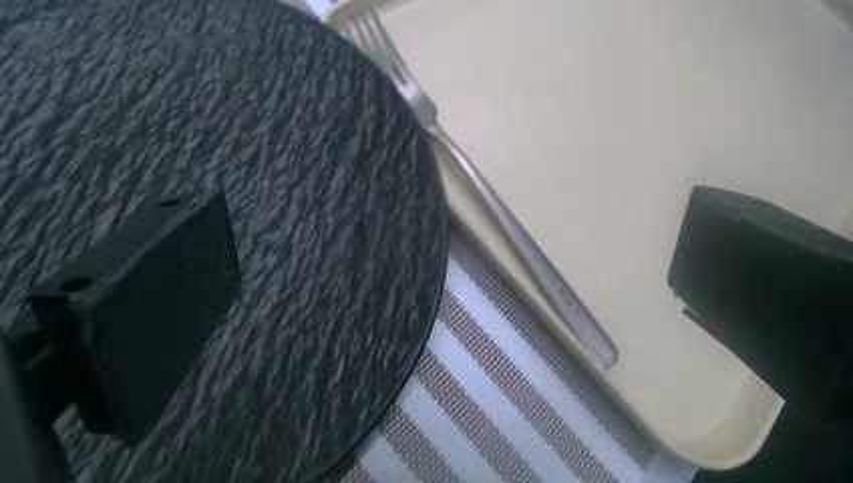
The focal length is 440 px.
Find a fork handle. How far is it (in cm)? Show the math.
Position in the image: (576, 316)
Opposite edges: (431, 127), (612, 363)
Size in pixels = sqrt((612 - 431)**2 + (363 - 127)**2) = 297 px
Actual size ~ 13.2 cm
Depth = focal length * actual size / size in pixels = 440 * 13.2 / 297 = 19.6 cm
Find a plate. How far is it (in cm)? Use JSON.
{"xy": [182, 95], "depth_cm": 17.5}
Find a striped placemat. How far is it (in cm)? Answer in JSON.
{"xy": [501, 417], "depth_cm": 17.0}
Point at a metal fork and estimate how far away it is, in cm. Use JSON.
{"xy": [363, 29], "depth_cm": 21.8}
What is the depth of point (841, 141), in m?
0.289
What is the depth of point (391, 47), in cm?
22.0
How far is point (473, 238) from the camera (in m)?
0.192
